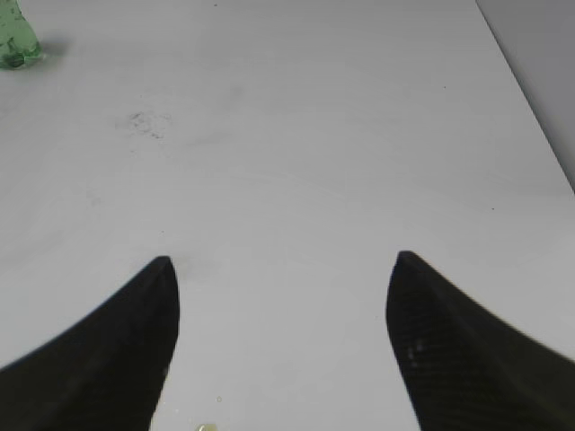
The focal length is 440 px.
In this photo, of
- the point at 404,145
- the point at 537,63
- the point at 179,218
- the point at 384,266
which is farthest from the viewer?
the point at 537,63

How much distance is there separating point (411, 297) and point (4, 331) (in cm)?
34.6

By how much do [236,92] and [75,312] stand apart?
0.937 ft

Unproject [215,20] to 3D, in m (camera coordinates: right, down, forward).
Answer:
(-0.100, -0.242, 0.598)

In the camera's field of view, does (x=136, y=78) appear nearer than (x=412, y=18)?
Yes

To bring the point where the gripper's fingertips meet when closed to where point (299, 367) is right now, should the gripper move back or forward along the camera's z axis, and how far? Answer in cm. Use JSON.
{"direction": "forward", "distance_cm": 19.9}

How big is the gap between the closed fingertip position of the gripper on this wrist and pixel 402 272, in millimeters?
32

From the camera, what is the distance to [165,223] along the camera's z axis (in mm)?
396

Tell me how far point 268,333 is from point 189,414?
0.08 meters

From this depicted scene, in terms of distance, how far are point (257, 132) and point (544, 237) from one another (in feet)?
0.94

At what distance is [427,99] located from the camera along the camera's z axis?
0.49m

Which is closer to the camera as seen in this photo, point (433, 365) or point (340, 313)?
point (433, 365)

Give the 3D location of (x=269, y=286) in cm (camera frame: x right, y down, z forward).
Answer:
(-1.6, 7.1, 35.8)

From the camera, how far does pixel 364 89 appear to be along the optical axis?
0.51 m

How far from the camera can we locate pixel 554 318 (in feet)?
1.12

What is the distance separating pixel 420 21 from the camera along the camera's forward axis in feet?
1.93

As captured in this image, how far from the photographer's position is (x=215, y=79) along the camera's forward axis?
1.705 ft

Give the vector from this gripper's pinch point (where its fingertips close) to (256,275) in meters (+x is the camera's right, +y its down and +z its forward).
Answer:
(-0.026, 0.038, 0.243)

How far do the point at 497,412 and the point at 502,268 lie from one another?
0.33 m

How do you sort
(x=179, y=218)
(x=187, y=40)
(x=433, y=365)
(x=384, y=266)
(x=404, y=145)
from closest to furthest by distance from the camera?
1. (x=433, y=365)
2. (x=384, y=266)
3. (x=179, y=218)
4. (x=404, y=145)
5. (x=187, y=40)

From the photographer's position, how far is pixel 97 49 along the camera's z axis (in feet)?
1.83

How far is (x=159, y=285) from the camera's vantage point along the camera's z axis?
101mm

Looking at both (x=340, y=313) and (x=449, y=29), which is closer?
(x=340, y=313)

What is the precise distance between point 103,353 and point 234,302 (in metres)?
0.28

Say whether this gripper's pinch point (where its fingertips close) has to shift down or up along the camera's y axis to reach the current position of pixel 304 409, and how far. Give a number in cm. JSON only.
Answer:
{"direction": "down", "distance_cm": 11.8}

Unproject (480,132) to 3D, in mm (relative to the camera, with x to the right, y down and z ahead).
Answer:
(198, -70, 461)

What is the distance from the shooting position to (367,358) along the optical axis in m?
0.32
